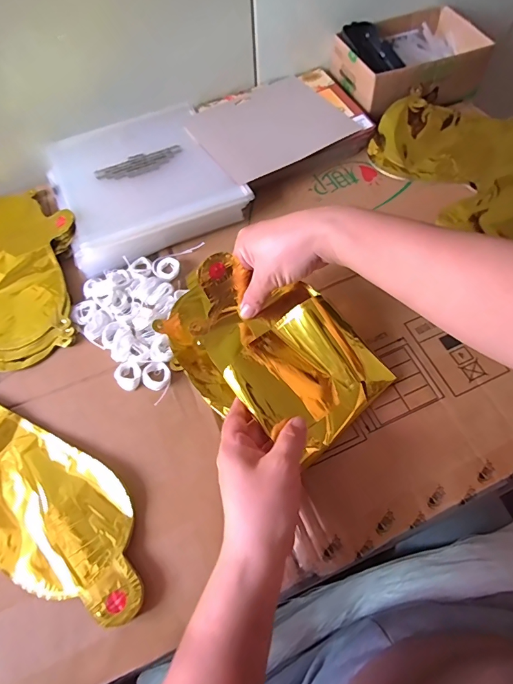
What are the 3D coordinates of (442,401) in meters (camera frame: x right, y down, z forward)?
(0.183, 0.059, 0.391)

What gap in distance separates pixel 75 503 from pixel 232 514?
0.166 m

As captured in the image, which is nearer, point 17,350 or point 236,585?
point 236,585

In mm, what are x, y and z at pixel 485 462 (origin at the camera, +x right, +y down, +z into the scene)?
(210, 110, 365)

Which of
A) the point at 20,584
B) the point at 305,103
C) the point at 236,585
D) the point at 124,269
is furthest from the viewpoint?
the point at 305,103

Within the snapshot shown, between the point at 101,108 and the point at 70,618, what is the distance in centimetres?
62.9

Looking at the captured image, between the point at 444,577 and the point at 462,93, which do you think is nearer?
the point at 444,577

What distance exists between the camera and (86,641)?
0.318 m

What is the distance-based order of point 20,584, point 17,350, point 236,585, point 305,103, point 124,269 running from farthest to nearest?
point 305,103 → point 124,269 → point 17,350 → point 20,584 → point 236,585

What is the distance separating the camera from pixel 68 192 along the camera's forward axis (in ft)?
1.682

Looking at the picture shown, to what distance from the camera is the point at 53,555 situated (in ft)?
1.108

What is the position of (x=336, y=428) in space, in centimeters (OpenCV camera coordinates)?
(7.4, 8.0, 36.5)

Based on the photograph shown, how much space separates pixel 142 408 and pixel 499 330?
31.5 centimetres

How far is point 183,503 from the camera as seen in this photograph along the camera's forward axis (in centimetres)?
35.7

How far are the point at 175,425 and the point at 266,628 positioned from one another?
0.605 feet

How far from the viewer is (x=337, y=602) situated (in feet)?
1.605

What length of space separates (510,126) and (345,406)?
1.628ft

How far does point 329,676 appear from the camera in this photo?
397mm

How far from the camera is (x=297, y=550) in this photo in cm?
34.1

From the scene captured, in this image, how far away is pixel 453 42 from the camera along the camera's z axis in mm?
601

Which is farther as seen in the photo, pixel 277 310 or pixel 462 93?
pixel 462 93

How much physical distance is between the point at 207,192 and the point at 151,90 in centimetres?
22.6

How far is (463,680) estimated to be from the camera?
1.052 ft
